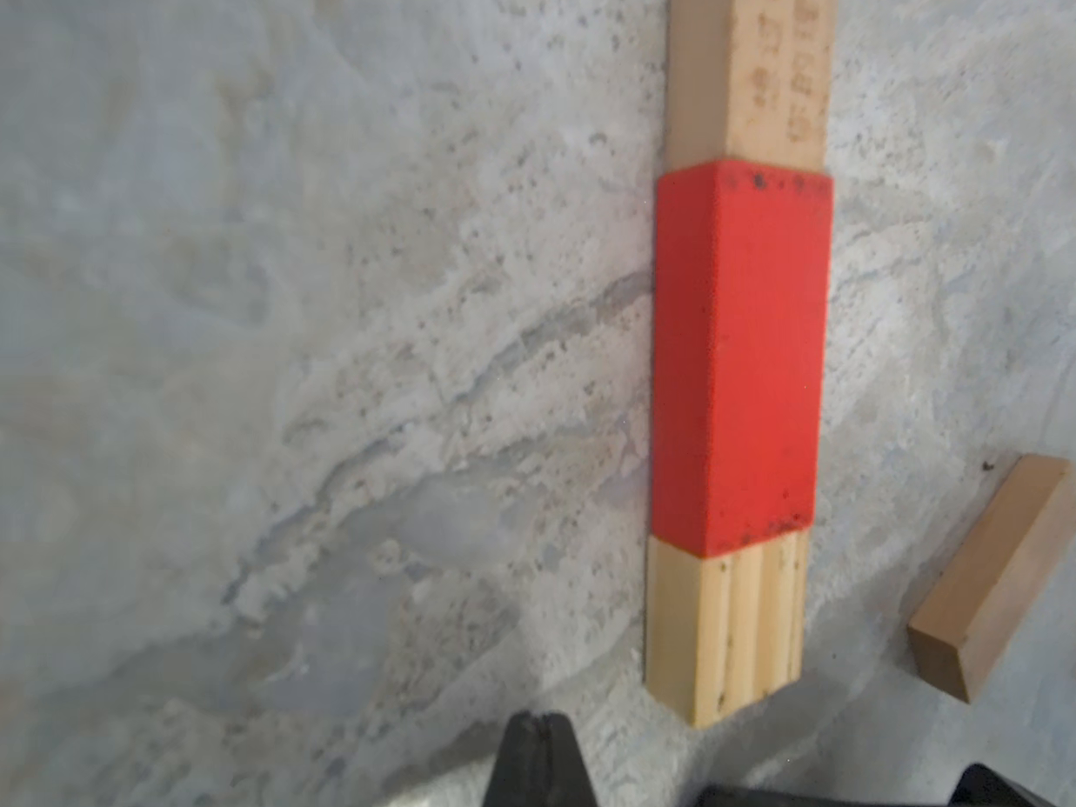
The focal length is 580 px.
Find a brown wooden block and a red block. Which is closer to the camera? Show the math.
Brown wooden block: at (994, 586), depth ≈ 15.9 cm
Red block: at (738, 351), depth ≈ 9.2 cm
Depths: 9.2 < 15.9
Closer: red block
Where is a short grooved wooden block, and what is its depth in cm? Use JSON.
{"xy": [723, 633], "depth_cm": 10.0}
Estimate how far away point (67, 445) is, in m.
0.063
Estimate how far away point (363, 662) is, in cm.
8.3
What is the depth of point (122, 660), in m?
0.068
